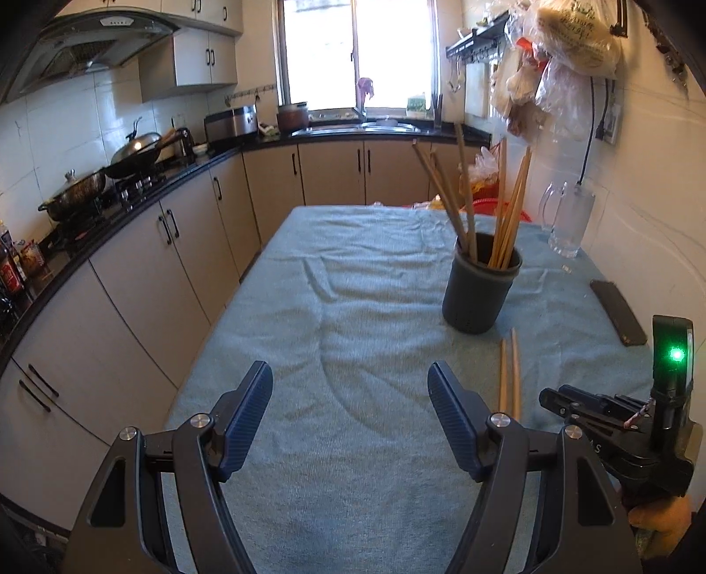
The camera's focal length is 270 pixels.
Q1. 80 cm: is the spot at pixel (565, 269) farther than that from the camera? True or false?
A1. false

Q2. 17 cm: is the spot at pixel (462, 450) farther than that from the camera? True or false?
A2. false

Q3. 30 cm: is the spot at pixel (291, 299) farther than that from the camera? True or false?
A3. true

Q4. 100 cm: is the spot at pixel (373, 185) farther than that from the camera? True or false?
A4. true

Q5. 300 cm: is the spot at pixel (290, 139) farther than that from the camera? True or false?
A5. false

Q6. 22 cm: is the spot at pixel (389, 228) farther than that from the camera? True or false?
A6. true

